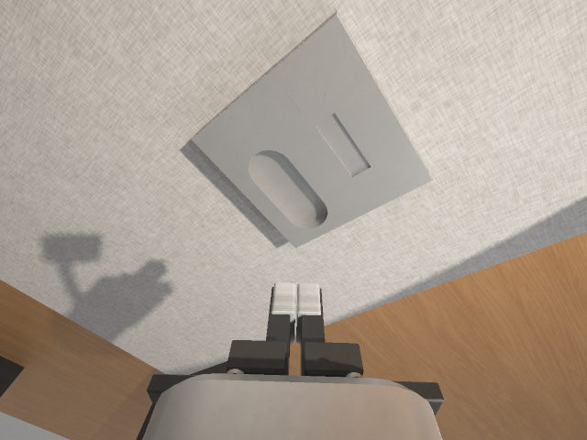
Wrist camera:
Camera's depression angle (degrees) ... 52
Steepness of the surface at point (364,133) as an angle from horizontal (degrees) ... 0
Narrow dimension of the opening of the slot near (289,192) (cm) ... 5
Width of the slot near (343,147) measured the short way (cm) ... 2
